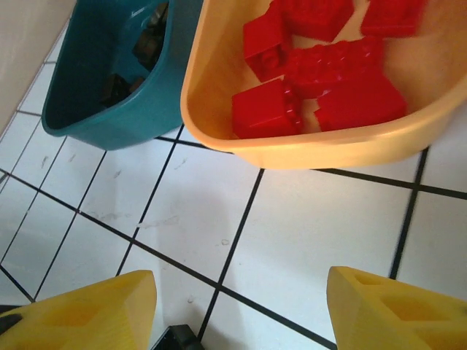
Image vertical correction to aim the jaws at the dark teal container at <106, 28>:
Up.
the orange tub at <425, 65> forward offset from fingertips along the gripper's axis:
5in.
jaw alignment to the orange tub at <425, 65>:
Right 5in, then up 2in.
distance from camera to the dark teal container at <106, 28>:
15in.
